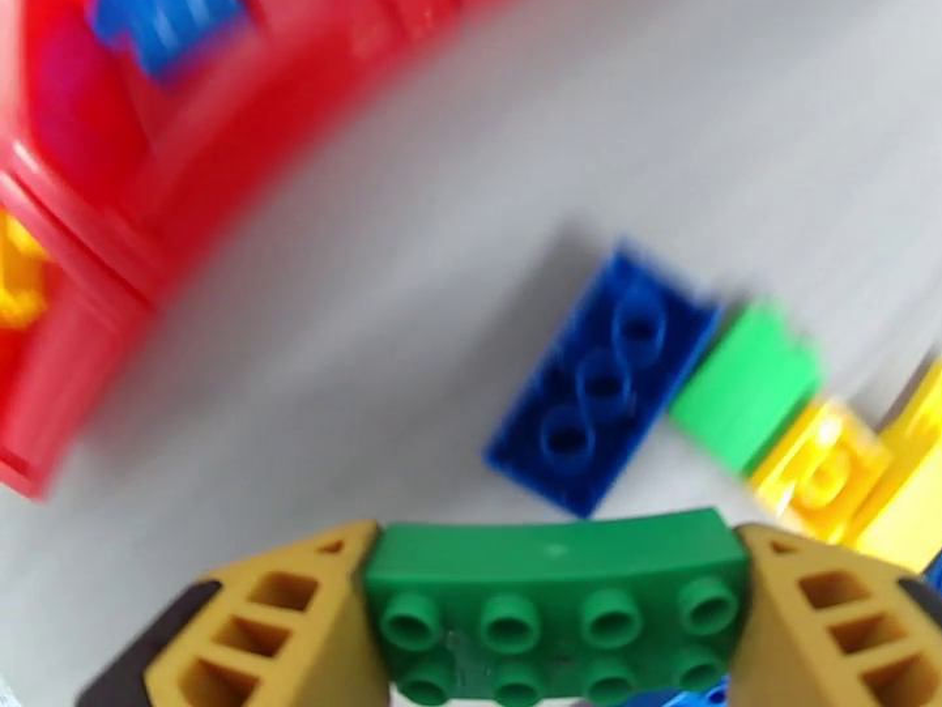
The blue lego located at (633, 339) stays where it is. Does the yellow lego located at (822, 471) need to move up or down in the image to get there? Up
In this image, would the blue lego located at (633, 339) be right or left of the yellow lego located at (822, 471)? Left
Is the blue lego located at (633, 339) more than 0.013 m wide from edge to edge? Yep
